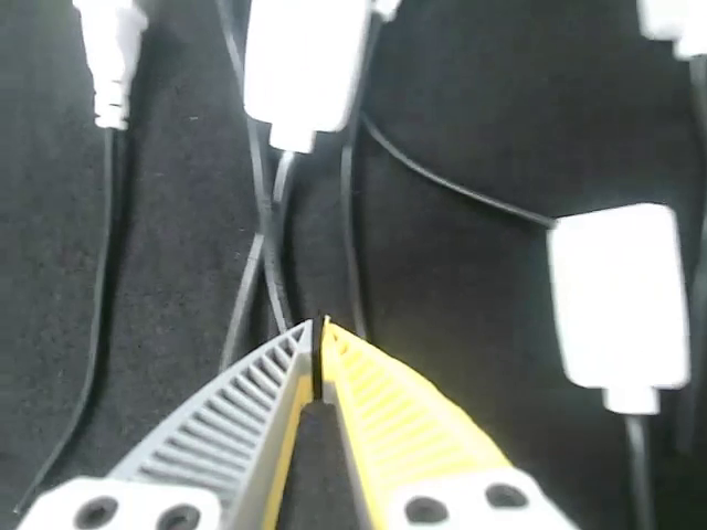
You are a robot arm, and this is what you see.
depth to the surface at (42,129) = 6.7 inches
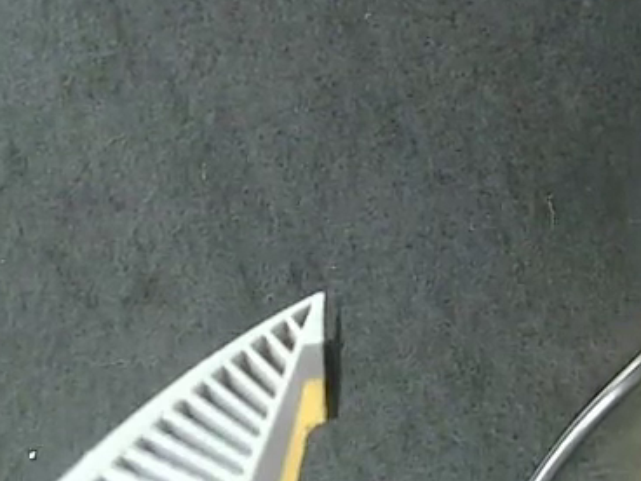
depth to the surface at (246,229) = 10.1 inches
